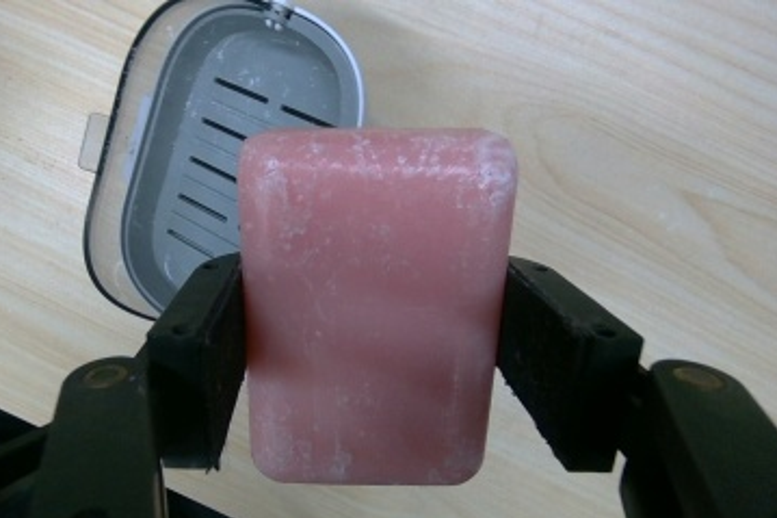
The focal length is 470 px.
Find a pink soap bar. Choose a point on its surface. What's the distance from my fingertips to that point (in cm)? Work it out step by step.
Where the fingertips would meet: at (365, 287), depth ≈ 11.2 cm
Pink soap bar: at (377, 206), depth ≈ 7.8 cm
Ahead = object depth − fingertip depth = 7.8 − 11.2 = -3.4 cm
Right of the fingertips ≈ -0.1 cm
Down from the fingertips ≈ -1.5 cm
Total distance = √(ahead² + right² + down²) = √((-3.4)² + (-0.1)² + (-1.5)²) = 3.7 cm
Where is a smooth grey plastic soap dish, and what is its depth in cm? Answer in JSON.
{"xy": [241, 70], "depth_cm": 18.0}
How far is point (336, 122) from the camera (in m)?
0.167
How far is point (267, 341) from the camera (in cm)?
8.6
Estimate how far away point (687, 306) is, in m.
0.210
